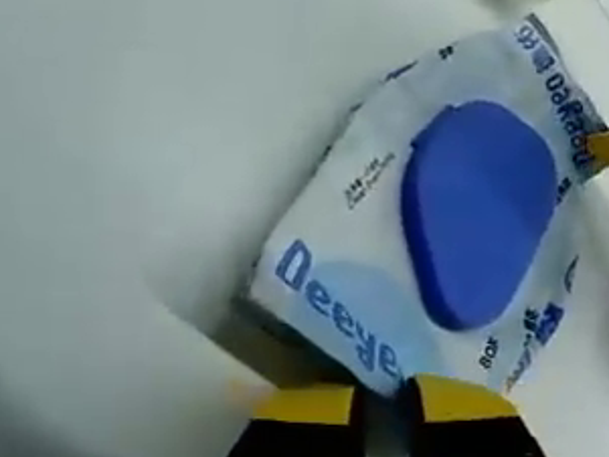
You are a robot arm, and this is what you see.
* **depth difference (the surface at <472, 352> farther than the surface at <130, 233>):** 31mm.
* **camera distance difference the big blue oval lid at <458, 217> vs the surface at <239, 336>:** 29mm.
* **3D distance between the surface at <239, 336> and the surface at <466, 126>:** 121mm.
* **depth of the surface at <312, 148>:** 145mm.
